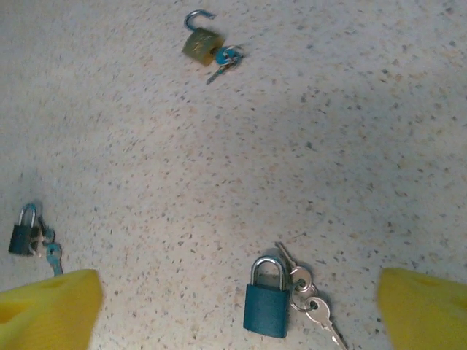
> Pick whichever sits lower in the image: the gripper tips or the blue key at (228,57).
The gripper tips.
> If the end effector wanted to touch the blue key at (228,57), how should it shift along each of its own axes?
0.7 cm to the left, 5.9 cm up and 15.9 cm forward.
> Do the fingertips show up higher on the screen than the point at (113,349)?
Yes.
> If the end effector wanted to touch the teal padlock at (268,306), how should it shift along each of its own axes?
1.7 cm to the right, 6.0 cm down and 4.1 cm forward.
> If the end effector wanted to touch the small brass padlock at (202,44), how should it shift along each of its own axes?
2.6 cm to the left, 6.7 cm up and 17.0 cm forward.
